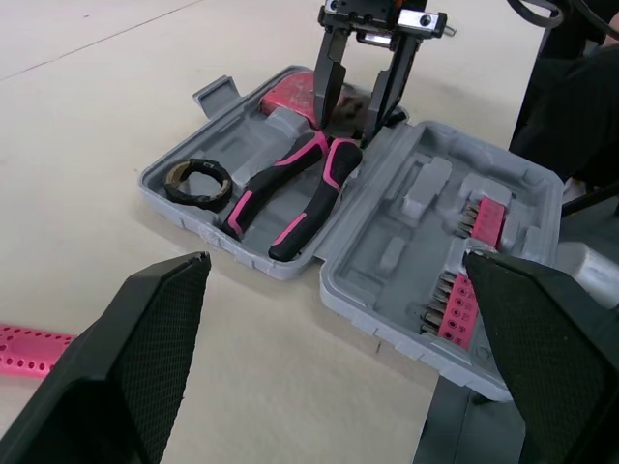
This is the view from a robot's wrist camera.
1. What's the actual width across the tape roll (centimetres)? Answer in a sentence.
It's about 4.3 cm across.
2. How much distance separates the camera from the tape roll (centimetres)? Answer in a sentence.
The depth is 24.5 cm.
